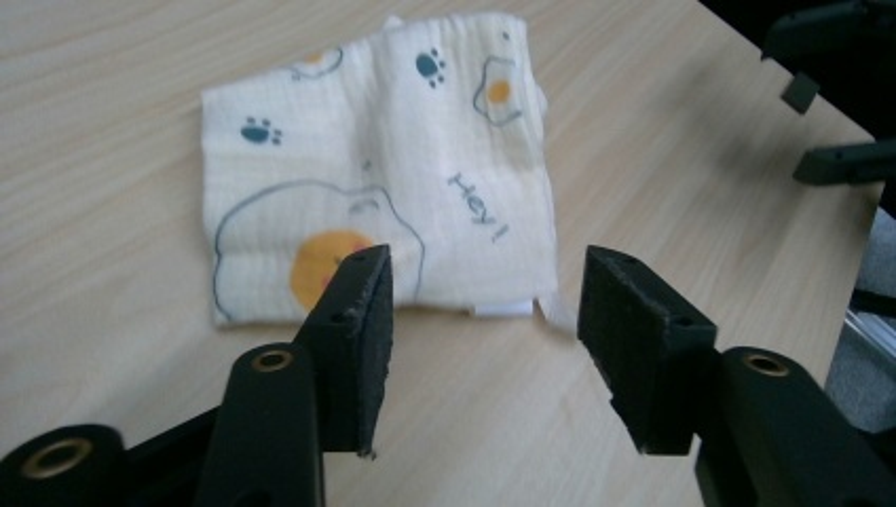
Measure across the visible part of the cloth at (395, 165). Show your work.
Actual span ≈ 14.1 cm
Opposite edges: (205, 180), (542, 155)
Span in pixels = √((542 − 205)² + (180 − 155)²) = 338 px
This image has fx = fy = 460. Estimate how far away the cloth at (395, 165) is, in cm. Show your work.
Distance = focal length × actual span / span in pixels = 460 × 14.1 / 338 = 19.2 cm
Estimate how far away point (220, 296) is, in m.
0.168
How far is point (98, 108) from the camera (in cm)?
18.9
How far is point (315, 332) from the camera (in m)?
0.072
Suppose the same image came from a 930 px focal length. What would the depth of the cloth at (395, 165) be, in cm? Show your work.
Distance = focal length × actual span / span in pixels = 930 × 14.1 / 338 = 38.8 cm
